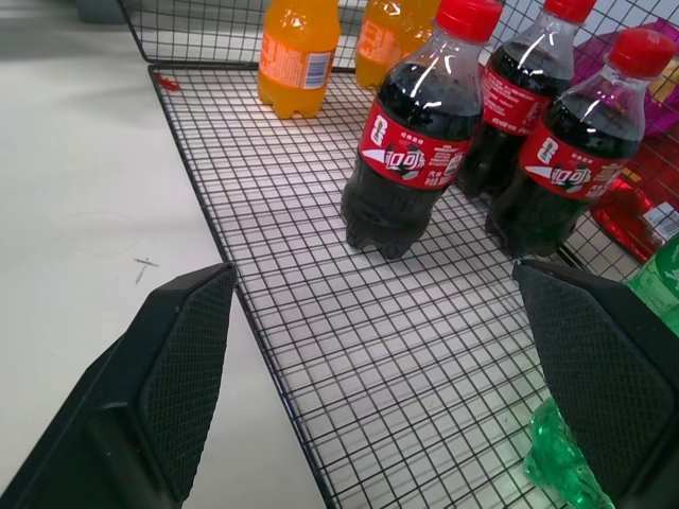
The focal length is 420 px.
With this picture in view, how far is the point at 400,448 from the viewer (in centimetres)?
20.6

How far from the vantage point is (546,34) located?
0.924ft

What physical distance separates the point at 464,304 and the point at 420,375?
7.0 cm

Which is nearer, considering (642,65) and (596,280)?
(596,280)

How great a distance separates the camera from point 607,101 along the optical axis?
24.1 cm

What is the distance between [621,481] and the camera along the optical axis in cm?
6.7

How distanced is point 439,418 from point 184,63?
14.61 inches

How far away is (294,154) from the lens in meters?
0.35

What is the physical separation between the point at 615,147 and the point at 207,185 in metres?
0.26

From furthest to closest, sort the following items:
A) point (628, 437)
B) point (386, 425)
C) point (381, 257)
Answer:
point (381, 257), point (386, 425), point (628, 437)

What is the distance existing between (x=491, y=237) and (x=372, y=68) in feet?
0.71

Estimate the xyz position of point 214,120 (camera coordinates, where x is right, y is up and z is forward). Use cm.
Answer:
(-10.3, 11.1, 34.9)

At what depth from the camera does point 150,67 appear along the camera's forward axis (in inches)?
14.50

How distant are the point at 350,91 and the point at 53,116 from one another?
0.892 ft

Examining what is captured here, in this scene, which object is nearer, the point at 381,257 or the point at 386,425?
the point at 386,425

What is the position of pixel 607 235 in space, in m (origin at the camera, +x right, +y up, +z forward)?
(0.243, 0.014, 0.373)

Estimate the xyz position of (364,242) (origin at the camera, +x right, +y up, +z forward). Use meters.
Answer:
(0.019, 0.007, 0.282)

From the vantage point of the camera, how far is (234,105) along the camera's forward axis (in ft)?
1.22

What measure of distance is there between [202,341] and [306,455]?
13.9 cm

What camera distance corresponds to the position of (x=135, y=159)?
0.959 ft

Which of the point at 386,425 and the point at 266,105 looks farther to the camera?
the point at 266,105

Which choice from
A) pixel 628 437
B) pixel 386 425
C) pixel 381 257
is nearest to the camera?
pixel 628 437

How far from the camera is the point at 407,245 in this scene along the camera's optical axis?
284 mm
